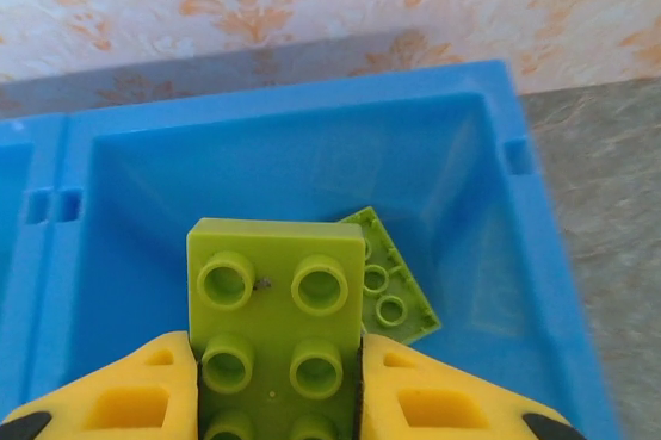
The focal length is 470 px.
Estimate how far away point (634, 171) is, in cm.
24.7
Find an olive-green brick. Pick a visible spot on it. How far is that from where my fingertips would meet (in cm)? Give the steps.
Where the fingertips would meet: pixel (285, 362), depth ~ 9.3 cm
Olive-green brick: pixel (277, 299), depth ~ 8.0 cm
Ahead = object depth - fingertip depth = 8.0 - 9.3 = -1.3 cm
Right of the fingertips ~ -0.2 cm
Down from the fingertips ~ -1.6 cm
Total distance = sqrt(ahead**2 + right**2 + down**2) = sqrt((-1.3)**2 + (-0.2)**2 + (-1.6)**2) = 2.1 cm
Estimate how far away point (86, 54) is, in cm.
22.2
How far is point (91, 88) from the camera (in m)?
0.245
